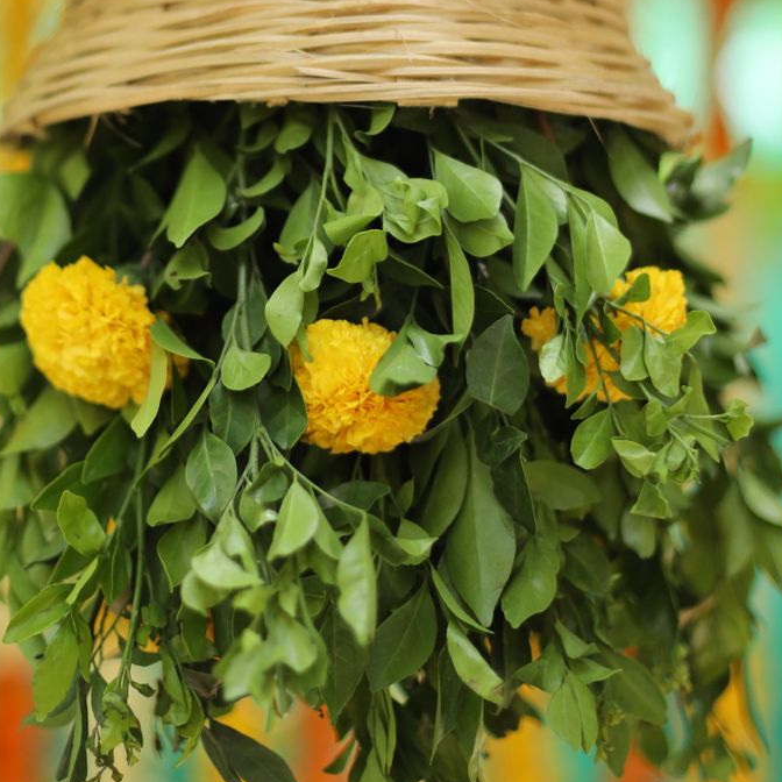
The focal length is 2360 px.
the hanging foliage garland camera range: 35.3 in
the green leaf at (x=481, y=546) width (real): 1.1 in
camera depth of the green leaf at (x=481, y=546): 35.9 in
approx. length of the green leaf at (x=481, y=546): 2.6 in
